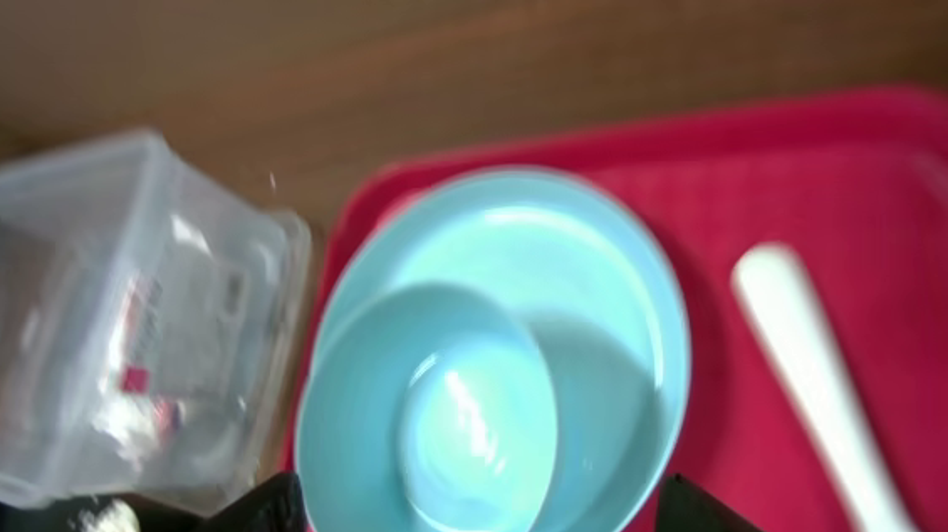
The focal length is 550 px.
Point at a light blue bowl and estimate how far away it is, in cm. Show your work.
Position in the image: (435, 438)
Opposite edges: (297, 443), (556, 443)
Size in the image = 556 - 297 = 259 px
True size ~ 11.2 cm
Distance from the camera = focal length * true size / size in the image = 550 * 11.2 / 259 = 23.8 cm
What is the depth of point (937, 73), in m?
0.21
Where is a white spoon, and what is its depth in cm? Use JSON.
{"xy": [821, 418], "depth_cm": 18.4}
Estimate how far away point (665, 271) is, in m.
0.21
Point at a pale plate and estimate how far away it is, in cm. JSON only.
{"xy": [609, 276], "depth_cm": 23.5}
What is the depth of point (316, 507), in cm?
22.5
